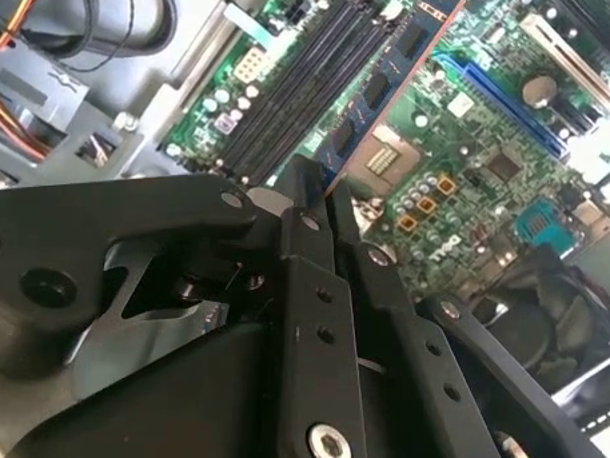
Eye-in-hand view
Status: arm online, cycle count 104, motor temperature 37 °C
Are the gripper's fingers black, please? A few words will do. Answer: Yes, they are black.
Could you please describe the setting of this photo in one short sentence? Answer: It shows the inside of an open computer case with a green circuit board.
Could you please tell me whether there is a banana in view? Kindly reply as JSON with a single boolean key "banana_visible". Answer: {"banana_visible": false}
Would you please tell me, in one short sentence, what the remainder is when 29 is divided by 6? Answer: The remainder is 5.
Estimate how far from the lens the point at column 469, row 150 is. Report lengths in centimetres. Tell me briefly. Answer: It's about 34.3 cm away.
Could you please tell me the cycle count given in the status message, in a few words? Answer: 104 cycles
